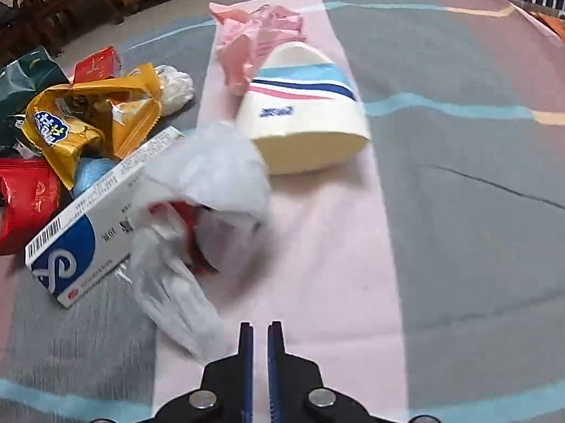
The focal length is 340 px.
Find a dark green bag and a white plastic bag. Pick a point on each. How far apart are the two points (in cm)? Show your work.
Dark green bag: pixel (16, 84), depth ≈ 29.8 cm
White plastic bag: pixel (213, 175), depth ≈ 14.8 cm
Offset in the image plane ≈ 33.3 cm
Depth offset = 29.8 − 14.8 = 15.0 cm
Total distance = √(offset in the image plane² + depth offset²) = √(33.3² + 15.0²) = 36.5 cm
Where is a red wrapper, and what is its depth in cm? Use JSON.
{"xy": [28, 185], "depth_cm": 21.7}
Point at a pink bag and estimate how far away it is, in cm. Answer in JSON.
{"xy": [250, 35], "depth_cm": 20.5}
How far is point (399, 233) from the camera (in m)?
0.18
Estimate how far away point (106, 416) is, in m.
0.16
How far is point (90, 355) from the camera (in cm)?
18.0
